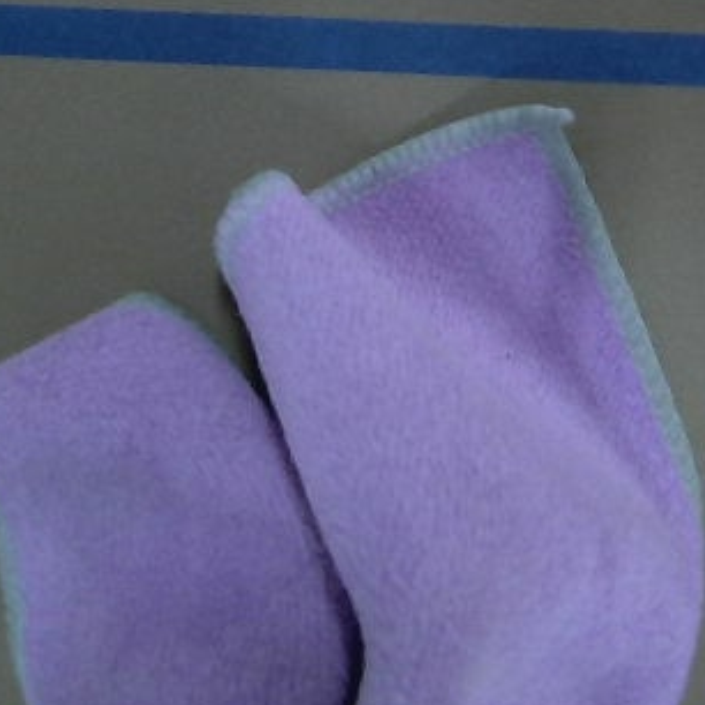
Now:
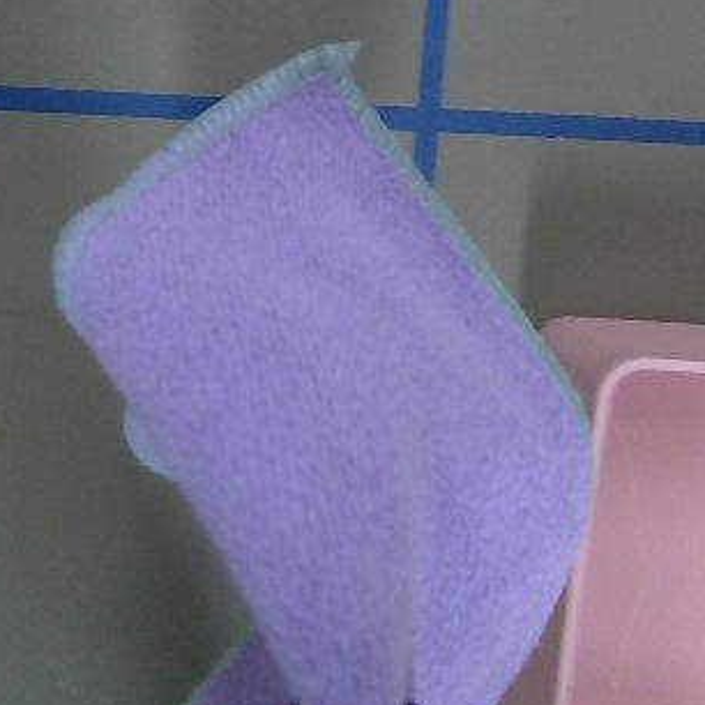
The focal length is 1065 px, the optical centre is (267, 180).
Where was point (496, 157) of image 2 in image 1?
out of view
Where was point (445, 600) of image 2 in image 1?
out of view
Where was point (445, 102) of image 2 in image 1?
out of view
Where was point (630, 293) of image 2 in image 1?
out of view
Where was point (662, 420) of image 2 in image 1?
out of view
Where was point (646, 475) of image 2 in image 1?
out of view
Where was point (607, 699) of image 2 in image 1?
out of view
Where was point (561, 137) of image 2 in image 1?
out of view
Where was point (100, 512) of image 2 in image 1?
out of view
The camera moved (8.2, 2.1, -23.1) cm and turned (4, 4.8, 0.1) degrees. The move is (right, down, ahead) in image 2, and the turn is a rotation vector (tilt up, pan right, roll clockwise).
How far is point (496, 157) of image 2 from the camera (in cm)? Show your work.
Match in image 1: out of view, so can't triangulate
Depth ≈ 45.0 cm
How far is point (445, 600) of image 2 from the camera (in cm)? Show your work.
Match in image 1: out of view, so can't triangulate
Depth ≈ 20.8 cm
